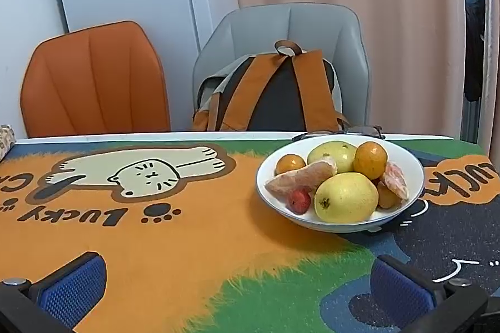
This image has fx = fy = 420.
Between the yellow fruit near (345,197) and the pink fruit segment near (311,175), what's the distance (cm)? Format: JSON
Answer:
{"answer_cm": 6.1}
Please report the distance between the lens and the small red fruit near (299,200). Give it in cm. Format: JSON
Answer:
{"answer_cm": 47.2}
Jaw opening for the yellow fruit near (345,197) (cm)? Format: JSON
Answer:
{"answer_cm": 6.9}
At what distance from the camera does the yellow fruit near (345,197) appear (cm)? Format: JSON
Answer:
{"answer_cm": 41.0}
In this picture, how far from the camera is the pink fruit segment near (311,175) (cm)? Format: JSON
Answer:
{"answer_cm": 46.1}
